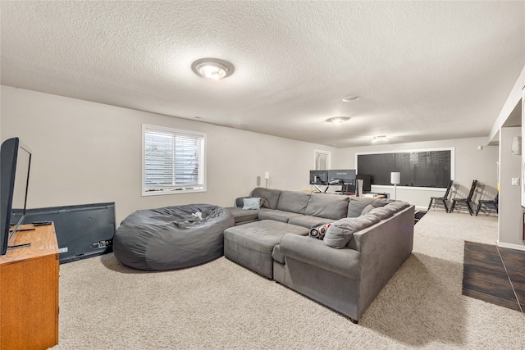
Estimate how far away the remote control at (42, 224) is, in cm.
205.9
